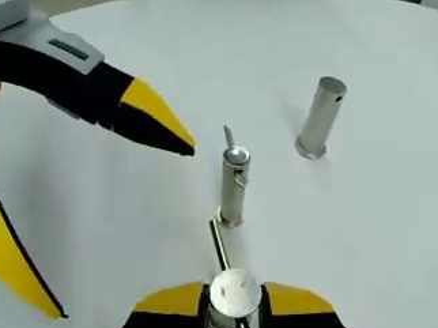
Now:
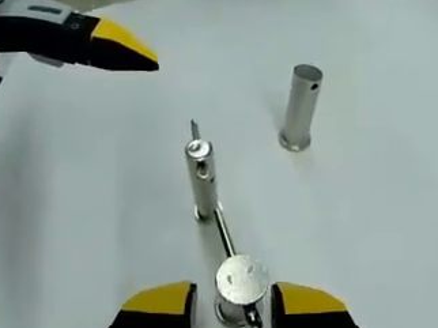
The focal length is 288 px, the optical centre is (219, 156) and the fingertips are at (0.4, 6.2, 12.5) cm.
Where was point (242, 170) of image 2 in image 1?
[262, 176]
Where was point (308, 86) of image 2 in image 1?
[332, 98]
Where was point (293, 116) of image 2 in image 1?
[312, 125]
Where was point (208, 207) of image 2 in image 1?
[233, 212]
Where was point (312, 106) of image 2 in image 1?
[332, 117]
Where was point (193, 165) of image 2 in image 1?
[229, 171]
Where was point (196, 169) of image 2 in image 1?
[233, 175]
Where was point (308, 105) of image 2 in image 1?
[328, 116]
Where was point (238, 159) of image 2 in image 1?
[260, 165]
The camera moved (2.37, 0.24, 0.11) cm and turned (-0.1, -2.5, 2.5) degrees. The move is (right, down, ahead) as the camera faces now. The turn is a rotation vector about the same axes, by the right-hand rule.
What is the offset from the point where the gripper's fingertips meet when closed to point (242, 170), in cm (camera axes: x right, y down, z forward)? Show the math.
Match in image 1: (262, 176)
Lens distortion: small
Corrected for the turn = (262, 176) rotated by (0.1, 2.5, -2.5) degrees = (276, 173)
Parallax in x = 276 - 242 = 34 px
Pixels from centre = 276 - 219 = 57 px
Depth = (focal length × move right - pixels from centre × move ahead) / parallax = (288 × 2.37 - 57 × 0.11) / 34 = (682.56 - 6.27) / 34 = 676.29 / 34 = 19.9 cm
Right of the camera = (x - centre x) × depth / focal length = (242 - 219) × 19.9 / 288 = 1.6 cm
Down from the camera = (y - centre y) × depth / focal length = (170 - 156) × 19.9 / 288 = 1.0 cm
Offset = (right, down, depth) - fingertips = (1.6, 1.0, 19.9) - (0.4, 6.2, 12.5) = (1.2, -5.2, 7.4) cm
Between the fingers? no
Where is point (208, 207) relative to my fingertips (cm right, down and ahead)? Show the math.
Match in image 1: (233, 212)
Lens distortion: small
Corrected for the turn = (233, 212) rotated by (0.1, 2.5, -2.5) degrees = (248, 211)
Parallax in x = 248 - 208 = 40 px
Pixels from centre = 248 - 219 = 29 px
Depth = (focal length × move right - pixels from centre × move ahead) / parallax = (288 × 2.37 - 29 × 0.11) / 40 = (682.56 - 3.19) / 40 = 679.37 / 40 = 17.0 cm
Right of the camera = (x - centre x) × depth / focal length = (208 - 219) × 17.0 / 288 = -0.6 cm
Down from the camera = (y - centre y) × depth / focal length = (207 - 156) × 17.0 / 288 = 3.0 cm
Offset = (right, down, depth) - fingertips = (-0.6, 3.0, 17.0) - (0.4, 6.2, 12.5) = (-1.0, -3.2, 4.5) cm
Between the fingers? no
